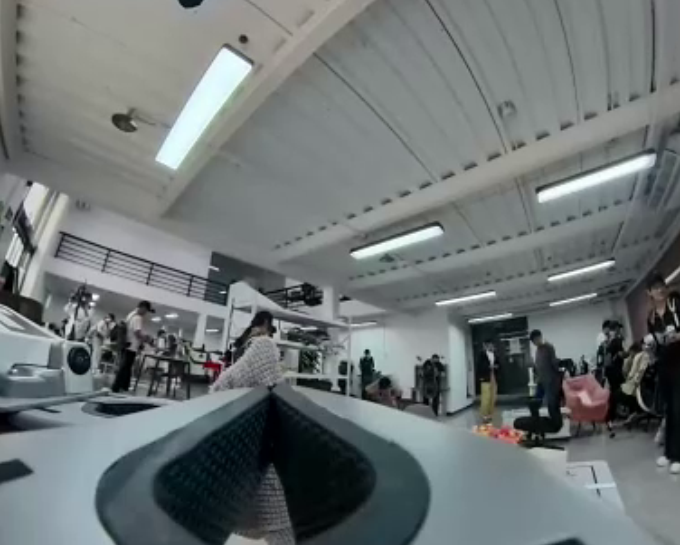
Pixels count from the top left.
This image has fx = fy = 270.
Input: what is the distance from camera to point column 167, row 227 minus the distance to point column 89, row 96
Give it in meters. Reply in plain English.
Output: 1.82 m farther.
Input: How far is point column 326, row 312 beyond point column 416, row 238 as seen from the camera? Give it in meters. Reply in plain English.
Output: Point column 326, row 312 sits 2.12 m further back.
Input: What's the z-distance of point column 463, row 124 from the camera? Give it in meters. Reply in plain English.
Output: Somewhere near 2.08 m.
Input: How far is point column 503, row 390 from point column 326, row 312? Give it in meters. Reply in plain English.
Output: The distance is about 4.75 m.
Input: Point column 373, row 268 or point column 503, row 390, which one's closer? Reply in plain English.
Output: Point column 373, row 268 is in front.
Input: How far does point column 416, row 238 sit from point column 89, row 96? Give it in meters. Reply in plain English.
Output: That's roughly 3.57 m.
